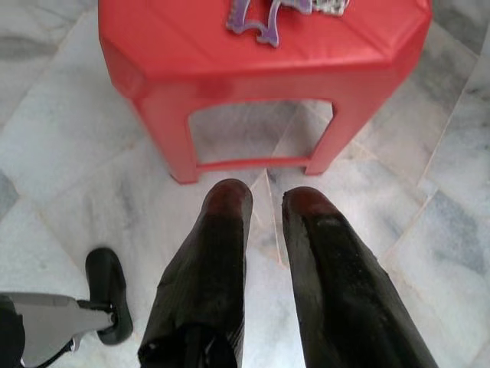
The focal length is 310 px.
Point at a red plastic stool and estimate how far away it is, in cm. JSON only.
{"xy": [176, 61], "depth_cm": 22.0}
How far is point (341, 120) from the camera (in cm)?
33.9
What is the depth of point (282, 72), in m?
0.22
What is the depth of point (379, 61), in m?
0.22
